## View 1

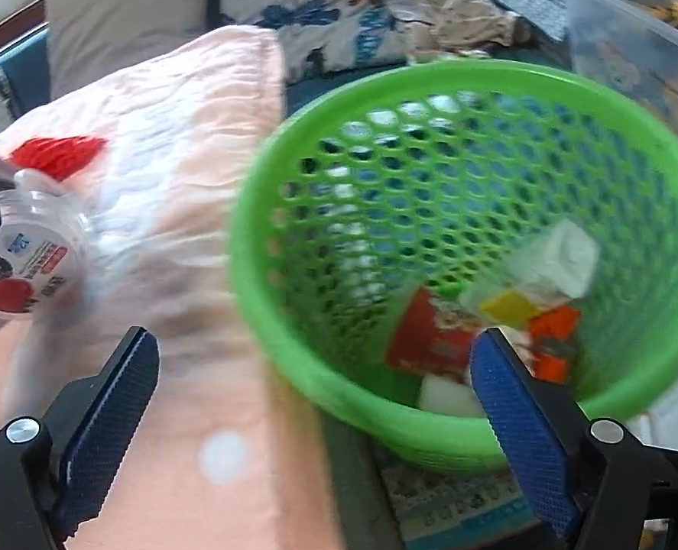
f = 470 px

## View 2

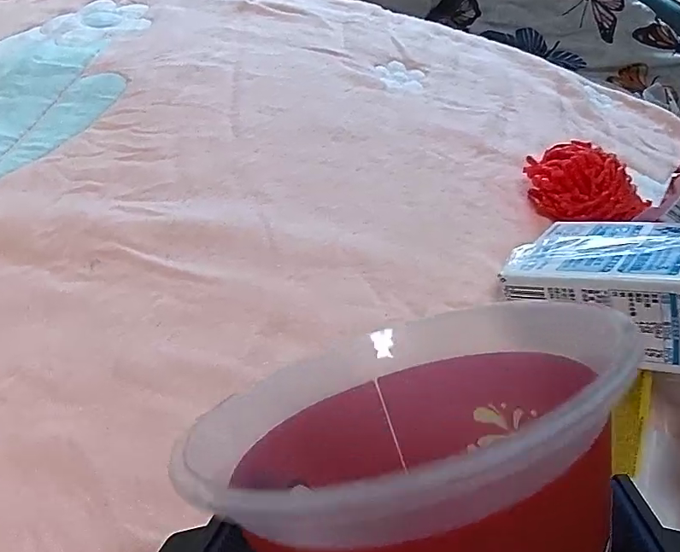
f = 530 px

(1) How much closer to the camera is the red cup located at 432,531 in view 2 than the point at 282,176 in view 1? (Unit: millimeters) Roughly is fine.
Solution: 212mm
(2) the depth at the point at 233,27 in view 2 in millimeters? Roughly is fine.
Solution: 390mm
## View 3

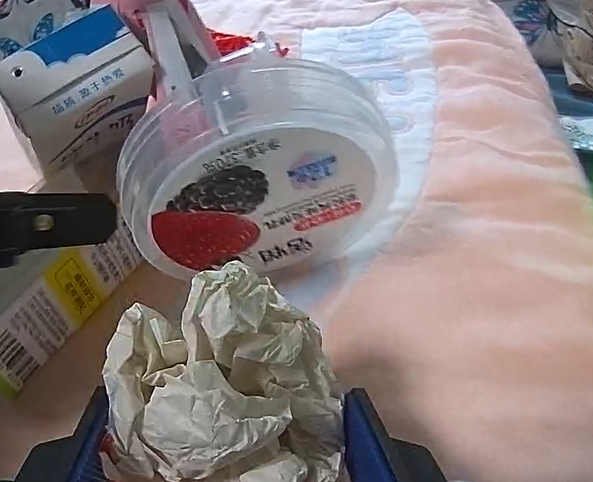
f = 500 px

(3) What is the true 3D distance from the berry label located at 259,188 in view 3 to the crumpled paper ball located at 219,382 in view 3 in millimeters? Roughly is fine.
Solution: 68mm
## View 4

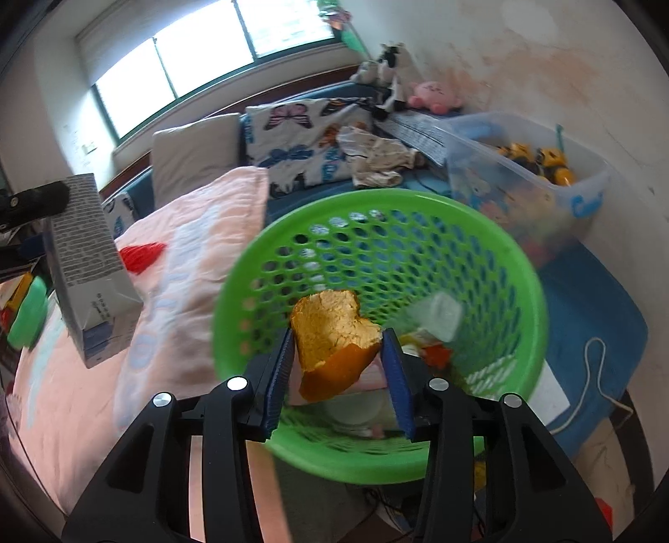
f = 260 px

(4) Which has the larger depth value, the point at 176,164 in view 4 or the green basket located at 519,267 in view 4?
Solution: The point at 176,164 in view 4
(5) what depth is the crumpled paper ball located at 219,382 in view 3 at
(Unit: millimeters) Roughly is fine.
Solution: 97mm
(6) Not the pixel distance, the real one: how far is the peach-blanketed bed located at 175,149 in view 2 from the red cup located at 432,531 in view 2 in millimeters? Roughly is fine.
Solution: 258mm
